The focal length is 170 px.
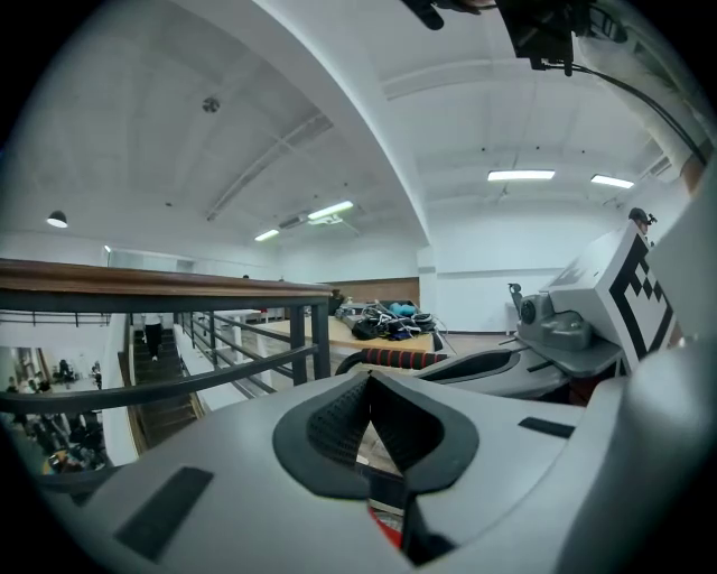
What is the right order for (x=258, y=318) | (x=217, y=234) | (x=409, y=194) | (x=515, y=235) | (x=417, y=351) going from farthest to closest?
(x=258, y=318)
(x=217, y=234)
(x=515, y=235)
(x=409, y=194)
(x=417, y=351)

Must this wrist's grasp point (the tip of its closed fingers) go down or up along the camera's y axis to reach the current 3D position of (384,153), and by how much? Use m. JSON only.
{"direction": "up", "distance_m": 1.187}

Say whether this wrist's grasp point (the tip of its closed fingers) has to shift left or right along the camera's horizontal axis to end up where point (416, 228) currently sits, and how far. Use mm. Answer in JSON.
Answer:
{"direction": "right", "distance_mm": 937}

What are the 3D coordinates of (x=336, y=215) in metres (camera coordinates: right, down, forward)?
(-0.636, -1.685, 3.825)

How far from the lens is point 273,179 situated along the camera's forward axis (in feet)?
10.04

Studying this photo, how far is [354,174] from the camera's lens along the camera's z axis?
3037 mm

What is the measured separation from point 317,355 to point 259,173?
3.78 meters

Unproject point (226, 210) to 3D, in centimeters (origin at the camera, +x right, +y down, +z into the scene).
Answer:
(-391.5, -220.2, 386.0)

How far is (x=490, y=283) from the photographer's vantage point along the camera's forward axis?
3394 mm

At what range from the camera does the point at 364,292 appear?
4872mm

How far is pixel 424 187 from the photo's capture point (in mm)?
3426

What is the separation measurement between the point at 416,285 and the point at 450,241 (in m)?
1.38

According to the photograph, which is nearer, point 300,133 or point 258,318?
point 300,133

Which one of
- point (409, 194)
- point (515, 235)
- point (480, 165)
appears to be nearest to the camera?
point (409, 194)

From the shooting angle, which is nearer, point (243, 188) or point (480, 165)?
point (480, 165)

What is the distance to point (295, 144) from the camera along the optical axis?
2.12 m

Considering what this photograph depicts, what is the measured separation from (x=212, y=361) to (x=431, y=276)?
4.27 metres

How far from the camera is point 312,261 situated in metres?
5.69

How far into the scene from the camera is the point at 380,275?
15.140ft

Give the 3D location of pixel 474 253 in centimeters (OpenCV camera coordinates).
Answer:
(257.1, -76.7, 351.2)

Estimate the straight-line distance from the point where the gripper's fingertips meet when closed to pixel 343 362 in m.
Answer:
0.34

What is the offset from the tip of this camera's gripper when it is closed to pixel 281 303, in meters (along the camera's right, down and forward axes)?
(-0.259, -0.003, 0.382)

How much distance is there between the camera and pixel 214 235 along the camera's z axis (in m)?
4.29

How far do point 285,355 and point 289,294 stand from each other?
19.5 centimetres

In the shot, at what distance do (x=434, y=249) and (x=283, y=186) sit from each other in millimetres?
3832

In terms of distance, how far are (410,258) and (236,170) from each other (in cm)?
449.7

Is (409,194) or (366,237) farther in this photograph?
(366,237)
